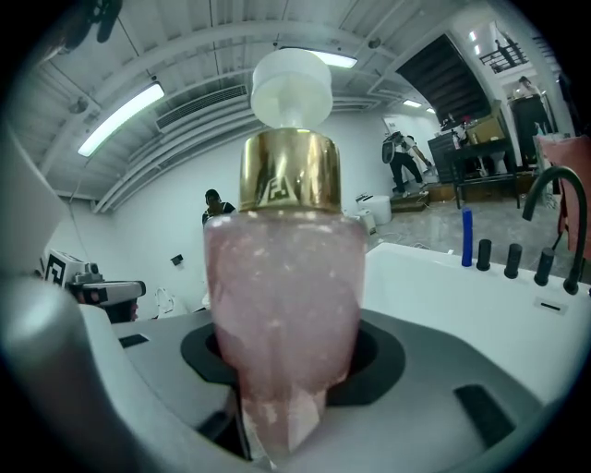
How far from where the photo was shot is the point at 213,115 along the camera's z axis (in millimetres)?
1468

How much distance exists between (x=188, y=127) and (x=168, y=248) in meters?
1.894

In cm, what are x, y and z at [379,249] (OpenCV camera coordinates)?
(44.8, 8.0, 67.9)

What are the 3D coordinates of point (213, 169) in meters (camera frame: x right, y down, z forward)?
(-1.372, -1.090, 2.001)

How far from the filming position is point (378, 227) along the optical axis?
7.657ft

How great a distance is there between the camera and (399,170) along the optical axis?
232.5 cm

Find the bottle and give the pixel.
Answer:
(283, 297)

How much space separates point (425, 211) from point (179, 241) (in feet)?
13.950

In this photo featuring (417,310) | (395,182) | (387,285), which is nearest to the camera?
(417,310)

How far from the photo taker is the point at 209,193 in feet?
5.718

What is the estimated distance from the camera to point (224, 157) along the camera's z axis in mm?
2039

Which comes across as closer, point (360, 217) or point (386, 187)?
point (360, 217)

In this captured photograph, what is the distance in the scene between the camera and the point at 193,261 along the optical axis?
1969 mm

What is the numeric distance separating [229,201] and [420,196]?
3549 millimetres

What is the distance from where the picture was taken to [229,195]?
6.893 ft

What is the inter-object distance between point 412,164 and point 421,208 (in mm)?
967

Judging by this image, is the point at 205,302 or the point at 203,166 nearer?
the point at 205,302

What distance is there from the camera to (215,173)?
6.614 ft
